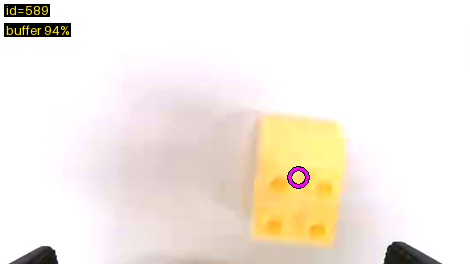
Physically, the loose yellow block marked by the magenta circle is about 2.1 inches in length.
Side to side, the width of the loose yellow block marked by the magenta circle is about 1.4 inches.
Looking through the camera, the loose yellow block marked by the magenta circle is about 5.3 inches away.
